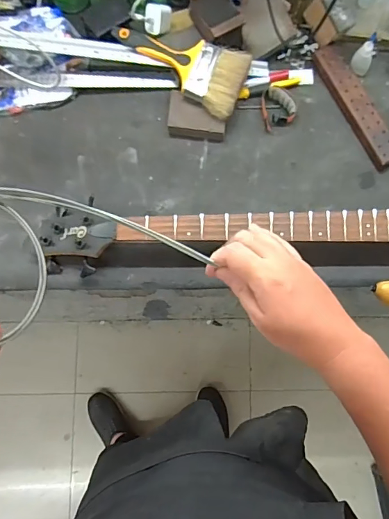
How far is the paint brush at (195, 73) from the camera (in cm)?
71.1
